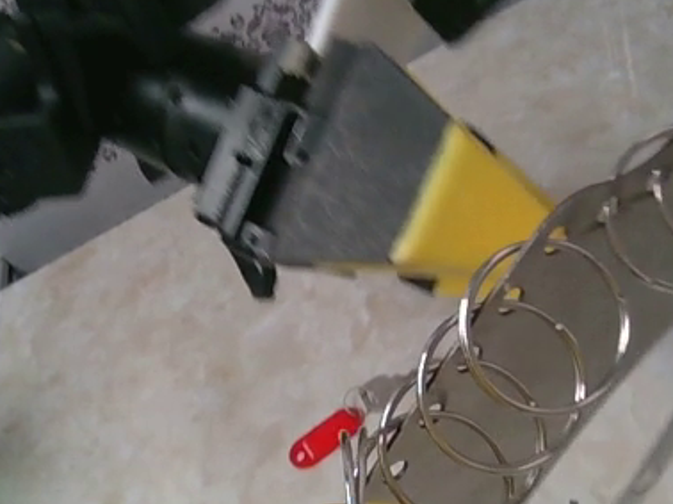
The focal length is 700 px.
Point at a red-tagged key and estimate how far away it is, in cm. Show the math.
Location: (316, 446)
Edge pixels: (292, 463), (360, 412)
Size in the image = √((360 − 292)² + (463 − 412)²) = 85 px
True size ≈ 5.0 cm
Distance from the camera = focal length × true size ÷ size in the image = 700 × 5.0 ÷ 85 = 41.2 cm
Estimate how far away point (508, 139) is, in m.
0.555
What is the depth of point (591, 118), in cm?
53.5
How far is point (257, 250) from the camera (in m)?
0.188
